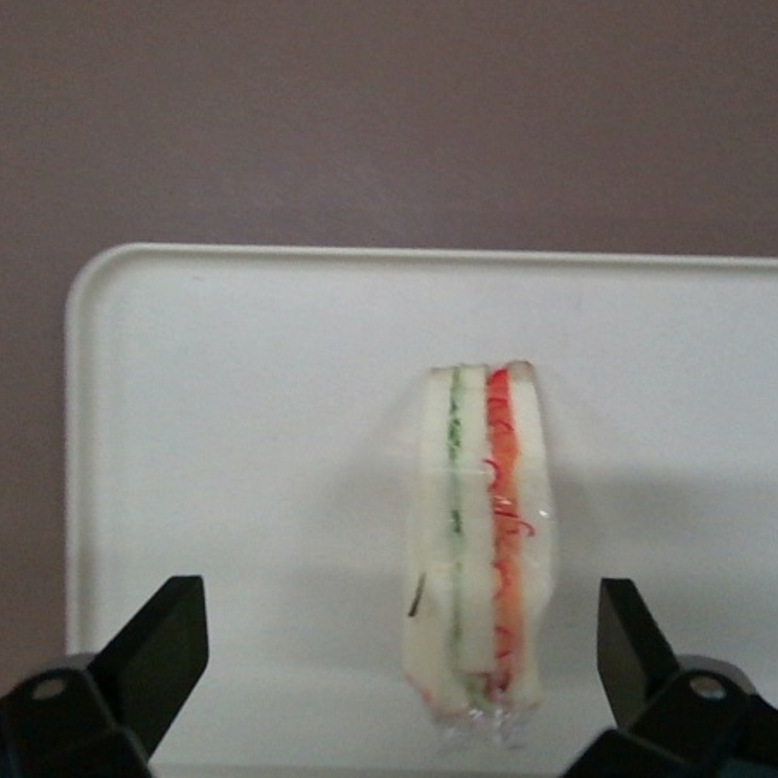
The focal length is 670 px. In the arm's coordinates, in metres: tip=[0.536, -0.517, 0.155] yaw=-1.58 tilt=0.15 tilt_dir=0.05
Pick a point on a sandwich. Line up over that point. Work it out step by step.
Sandwich: at (482, 546)
Spot straight below the gripper: (422, 525)
Gap right in the image ≈ 0.020 m
Gap up in the image ≈ -0.007 m
Image right, in the arm's axes = (cos(yaw), sin(yaw)) = (cos(-1.58), sin(-1.58)) = (-0.009, -1.000)
Image up, in the arm's axes = (-sin(yaw), cos(yaw)) = (1.000, -0.009)
Move = gap right × image right + gap up × image up = 0.020 × (-0.009, -1.000) + (-0.007) × (1.000, -0.009) = (-0.007, -0.020) m
New position = tip + move = (0.536, -0.517) + (-0.007, -0.020) = (0.529, -0.537) m
Length of the move = √((-0.007)² + (-0.020)²) = 0.021 m
Already lined up (within 0.02 m)? 0.021 ≥ 0.02, so no
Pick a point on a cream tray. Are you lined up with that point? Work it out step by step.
Cream tray: at (229, 401)
Spot straight below the gripper: (422, 525)
Gap right in the image ≈ -0.095 m
Gap up in the image ≈ 0.038 m
Image right, in the arm's axes = (cos(yaw), sin(yaw)) = (cos(-1.58), sin(-1.58)) = (-0.009, -1.000)
Image up, in the arm's axes = (-sin(yaw), cos(yaw)) = (1.000, -0.009)
Move = gap right × image right + gap up × image up = -0.095 × (-0.009, -1.000) + 0.038 × (1.000, -0.009) = (0.039, 0.095) m
New position = tip + move = (0.536, -0.517) + (0.039, 0.095) = (0.575, -0.422) m
Length of the move = √(0.039² + 0.095²) = 0.103 m
Lined up (within 0.02 m)? 0.103 ≥ 0.02, so no
